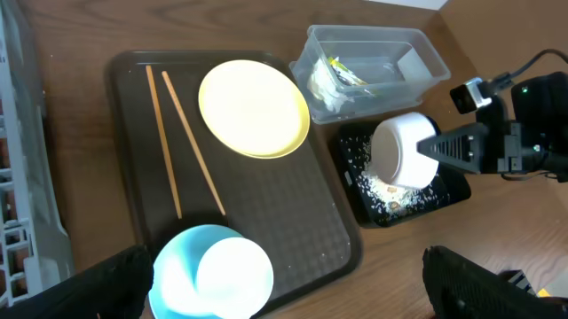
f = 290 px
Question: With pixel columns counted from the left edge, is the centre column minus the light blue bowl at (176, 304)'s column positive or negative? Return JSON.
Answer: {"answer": "positive"}

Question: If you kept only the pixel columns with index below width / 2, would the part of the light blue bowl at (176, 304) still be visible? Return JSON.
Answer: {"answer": "yes"}

